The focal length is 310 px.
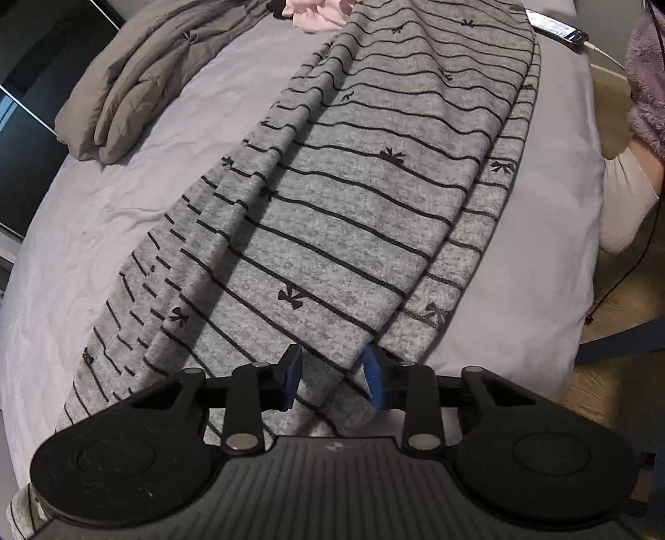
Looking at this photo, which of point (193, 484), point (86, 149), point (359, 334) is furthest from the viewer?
point (86, 149)

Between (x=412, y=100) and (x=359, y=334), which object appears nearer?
(x=359, y=334)

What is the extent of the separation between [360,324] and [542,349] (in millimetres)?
104

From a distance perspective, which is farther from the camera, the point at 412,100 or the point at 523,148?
the point at 412,100

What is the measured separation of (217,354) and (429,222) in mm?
156

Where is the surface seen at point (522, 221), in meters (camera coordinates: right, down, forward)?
(0.121, -0.035, 0.170)

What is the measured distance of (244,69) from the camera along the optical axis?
0.424 meters

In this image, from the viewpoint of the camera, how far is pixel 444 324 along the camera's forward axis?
162 millimetres

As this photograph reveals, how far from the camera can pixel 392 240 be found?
184 millimetres

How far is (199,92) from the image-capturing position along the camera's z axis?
463mm

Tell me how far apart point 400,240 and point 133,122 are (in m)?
0.571

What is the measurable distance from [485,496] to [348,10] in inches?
21.00

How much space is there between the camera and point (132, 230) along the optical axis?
0.331 metres

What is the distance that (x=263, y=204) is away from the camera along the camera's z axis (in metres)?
0.222

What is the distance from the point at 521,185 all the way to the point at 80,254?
608mm

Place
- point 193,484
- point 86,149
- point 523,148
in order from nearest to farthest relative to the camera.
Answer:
point 193,484, point 523,148, point 86,149

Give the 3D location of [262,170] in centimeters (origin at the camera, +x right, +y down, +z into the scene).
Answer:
(-5.4, -8.1, 22.3)

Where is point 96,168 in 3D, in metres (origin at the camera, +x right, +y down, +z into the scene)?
(-0.588, -0.268, 0.566)

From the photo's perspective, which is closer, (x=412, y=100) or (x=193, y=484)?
(x=193, y=484)

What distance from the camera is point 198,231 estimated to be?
0.224 metres

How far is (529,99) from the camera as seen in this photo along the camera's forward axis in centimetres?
19.8

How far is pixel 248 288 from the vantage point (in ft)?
0.650

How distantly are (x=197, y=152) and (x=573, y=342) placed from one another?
42.7 centimetres
